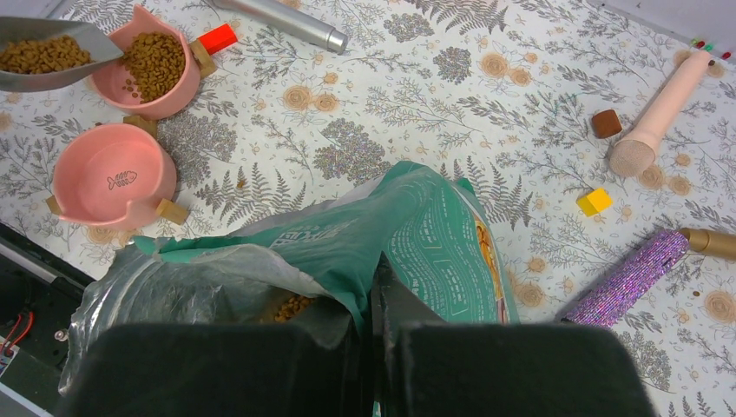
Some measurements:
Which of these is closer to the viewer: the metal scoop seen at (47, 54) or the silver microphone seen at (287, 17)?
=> The metal scoop
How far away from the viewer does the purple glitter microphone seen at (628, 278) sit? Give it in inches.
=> 17.1 in
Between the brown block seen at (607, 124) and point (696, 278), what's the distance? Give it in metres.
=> 0.227 m
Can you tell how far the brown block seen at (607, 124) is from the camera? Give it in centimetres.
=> 50.2 cm
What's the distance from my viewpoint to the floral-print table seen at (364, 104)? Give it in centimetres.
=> 52.5 cm
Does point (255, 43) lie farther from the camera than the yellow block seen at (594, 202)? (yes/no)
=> Yes
